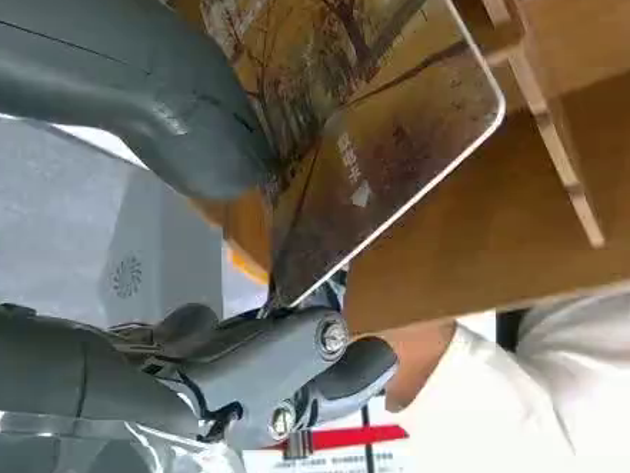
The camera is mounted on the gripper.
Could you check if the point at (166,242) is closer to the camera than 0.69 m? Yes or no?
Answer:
No
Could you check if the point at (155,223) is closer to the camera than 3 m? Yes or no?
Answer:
Yes
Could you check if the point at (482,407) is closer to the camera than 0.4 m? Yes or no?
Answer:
No
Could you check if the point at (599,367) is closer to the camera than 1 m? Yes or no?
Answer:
Yes
